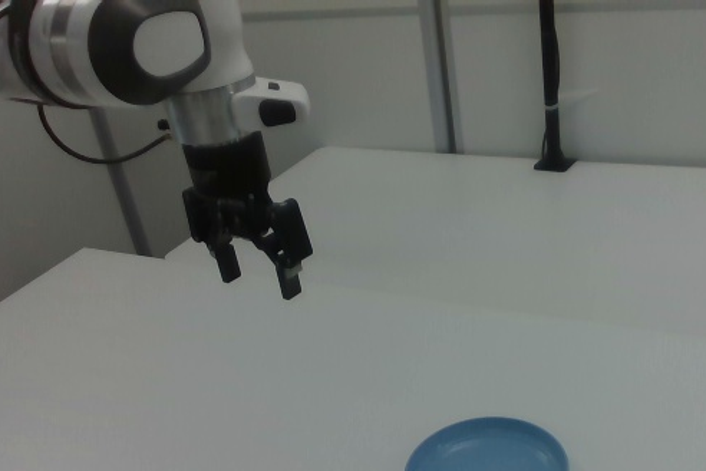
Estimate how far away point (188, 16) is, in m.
0.705
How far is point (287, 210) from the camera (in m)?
0.828
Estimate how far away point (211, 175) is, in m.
0.813
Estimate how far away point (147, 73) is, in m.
0.684
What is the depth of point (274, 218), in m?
0.825
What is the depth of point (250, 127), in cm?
79.5
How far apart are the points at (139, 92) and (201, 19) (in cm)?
8.7
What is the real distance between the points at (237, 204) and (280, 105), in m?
0.112
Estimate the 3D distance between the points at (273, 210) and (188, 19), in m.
0.185
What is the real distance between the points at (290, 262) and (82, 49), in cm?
26.4
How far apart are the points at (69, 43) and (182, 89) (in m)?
0.122
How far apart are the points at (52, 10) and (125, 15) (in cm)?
6.8
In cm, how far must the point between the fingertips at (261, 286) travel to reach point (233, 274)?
4.4
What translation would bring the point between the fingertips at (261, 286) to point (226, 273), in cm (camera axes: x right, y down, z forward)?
-4.1, -1.5, 1.4
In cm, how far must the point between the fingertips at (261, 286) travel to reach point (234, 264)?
4.6
